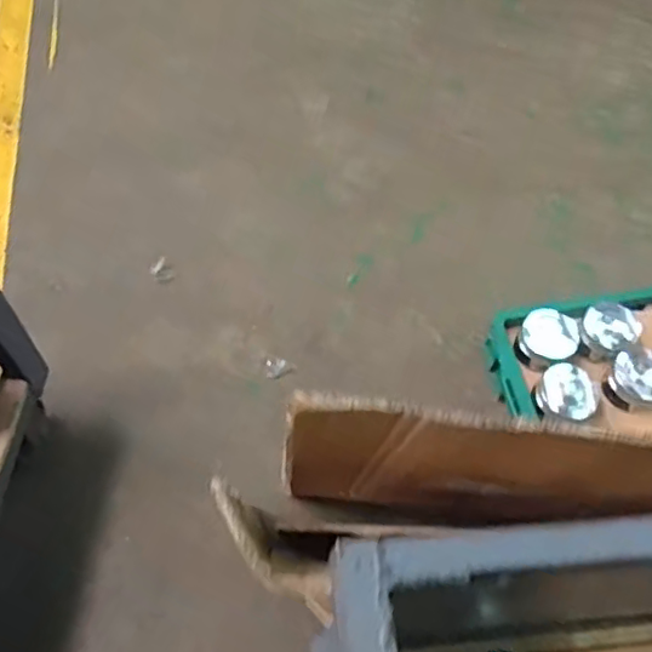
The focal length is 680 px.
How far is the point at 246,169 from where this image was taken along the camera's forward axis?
121.9cm

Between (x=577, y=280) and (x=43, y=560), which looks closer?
(x=43, y=560)

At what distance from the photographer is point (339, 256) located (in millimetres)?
1221

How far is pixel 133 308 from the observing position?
44.86 inches

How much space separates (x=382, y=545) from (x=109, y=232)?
1093 millimetres

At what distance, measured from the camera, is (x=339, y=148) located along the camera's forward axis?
50.20 inches

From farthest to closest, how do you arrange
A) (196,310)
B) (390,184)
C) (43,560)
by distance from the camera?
(390,184) > (196,310) > (43,560)

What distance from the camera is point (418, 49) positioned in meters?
1.472

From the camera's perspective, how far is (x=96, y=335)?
4.115ft

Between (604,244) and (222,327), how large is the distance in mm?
734

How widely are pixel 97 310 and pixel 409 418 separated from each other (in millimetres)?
963

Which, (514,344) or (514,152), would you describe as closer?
(514,344)

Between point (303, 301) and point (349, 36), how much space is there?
0.650 meters

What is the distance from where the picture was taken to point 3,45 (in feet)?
4.673

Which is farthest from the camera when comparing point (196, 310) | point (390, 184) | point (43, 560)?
point (390, 184)

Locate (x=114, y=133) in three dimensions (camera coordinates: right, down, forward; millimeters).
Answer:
(-418, -380, 1341)

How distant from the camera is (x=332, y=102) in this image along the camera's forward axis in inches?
54.40

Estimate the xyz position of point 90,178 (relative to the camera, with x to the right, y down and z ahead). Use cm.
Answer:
(-45.2, -28.2, 129.8)

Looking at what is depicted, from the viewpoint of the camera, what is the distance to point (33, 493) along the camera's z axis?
100.5cm

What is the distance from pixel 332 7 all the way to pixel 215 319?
792 mm

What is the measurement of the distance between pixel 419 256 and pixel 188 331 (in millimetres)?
443

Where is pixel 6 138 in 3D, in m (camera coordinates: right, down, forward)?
(-0.628, -0.368, 1.331)
